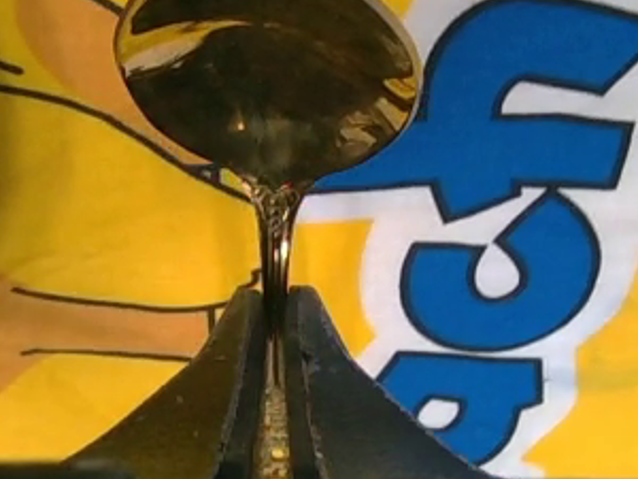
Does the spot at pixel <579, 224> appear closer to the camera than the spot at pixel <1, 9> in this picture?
no
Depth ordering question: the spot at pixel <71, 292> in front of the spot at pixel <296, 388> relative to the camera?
no
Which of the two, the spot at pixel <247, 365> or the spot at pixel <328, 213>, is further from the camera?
the spot at pixel <328, 213>
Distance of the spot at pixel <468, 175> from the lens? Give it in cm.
17.1 centimetres
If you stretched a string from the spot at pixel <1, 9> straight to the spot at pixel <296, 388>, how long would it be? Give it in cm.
8.9 centimetres
